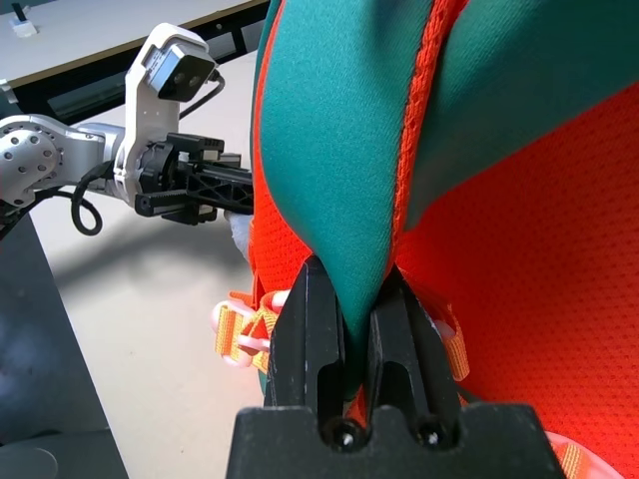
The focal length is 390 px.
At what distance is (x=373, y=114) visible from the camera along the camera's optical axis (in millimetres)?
82

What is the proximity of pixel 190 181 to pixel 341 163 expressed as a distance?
23.0cm

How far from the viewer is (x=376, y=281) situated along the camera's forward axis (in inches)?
3.53

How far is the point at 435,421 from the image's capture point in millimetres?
64

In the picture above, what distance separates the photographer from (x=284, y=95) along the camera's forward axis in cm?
8.8

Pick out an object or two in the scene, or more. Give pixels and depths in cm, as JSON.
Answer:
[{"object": "teal shoulder strap", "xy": [339, 150], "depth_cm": 8.7}]

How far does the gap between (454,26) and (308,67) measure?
0.099 feet

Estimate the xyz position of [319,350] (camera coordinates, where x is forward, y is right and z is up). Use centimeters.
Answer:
(7.9, 0.1, -2.2)

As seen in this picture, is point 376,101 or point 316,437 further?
point 376,101

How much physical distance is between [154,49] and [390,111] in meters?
0.261

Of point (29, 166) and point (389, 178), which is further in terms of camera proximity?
point (29, 166)

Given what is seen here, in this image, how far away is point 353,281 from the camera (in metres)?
0.091

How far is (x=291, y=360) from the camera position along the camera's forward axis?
7.7 centimetres

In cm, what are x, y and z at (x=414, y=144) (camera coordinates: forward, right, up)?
(8.1, 2.1, 2.0)

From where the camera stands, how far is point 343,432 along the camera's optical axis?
65 millimetres

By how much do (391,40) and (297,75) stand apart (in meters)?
0.021

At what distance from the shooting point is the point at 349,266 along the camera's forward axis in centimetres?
9.1
